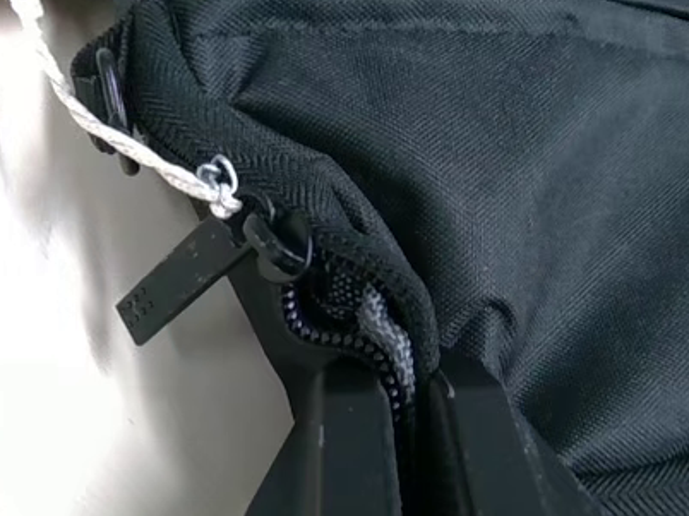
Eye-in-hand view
The surface at column 280, row 66 is at a depth of 11.0 cm.
The estimated depth of the surface at column 686, row 45 from the camera is 15.0 cm.
Looking through the camera, the surface at column 566, row 422 is about 9.7 cm away.
Between the surface at column 235, row 187 and the surface at column 420, row 100, the one closer to the camera is the surface at column 235, row 187.
Between the surface at column 288, row 240 and the surface at column 497, row 95, the one that lies farther from the camera is the surface at column 497, row 95.
The surface at column 280, row 66 and the surface at column 420, row 100 sit about 2.3 cm from each other.
